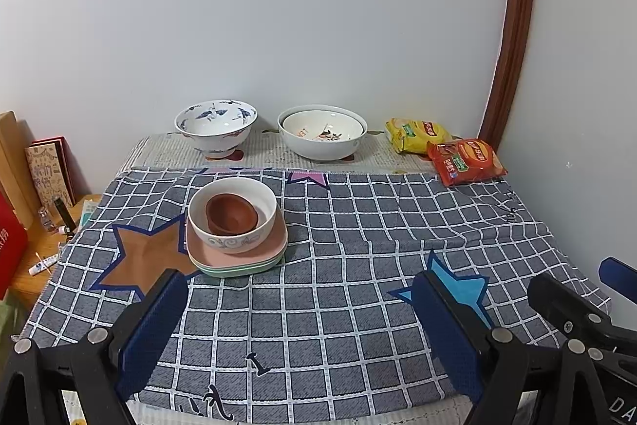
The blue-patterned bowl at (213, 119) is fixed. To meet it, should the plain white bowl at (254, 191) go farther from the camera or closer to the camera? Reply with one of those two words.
farther

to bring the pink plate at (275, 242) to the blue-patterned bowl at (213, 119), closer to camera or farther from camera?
farther

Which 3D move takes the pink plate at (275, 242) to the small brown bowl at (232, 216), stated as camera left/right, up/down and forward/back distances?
left: 6.4 centimetres, then up: 3.4 centimetres, then forward: 1.7 centimetres

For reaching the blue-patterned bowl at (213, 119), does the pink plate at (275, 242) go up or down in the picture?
up

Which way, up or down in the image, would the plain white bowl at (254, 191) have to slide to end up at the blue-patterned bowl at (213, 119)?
up

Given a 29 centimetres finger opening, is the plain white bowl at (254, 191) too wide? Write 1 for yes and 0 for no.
0

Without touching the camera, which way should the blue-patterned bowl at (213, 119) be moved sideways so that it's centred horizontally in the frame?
right

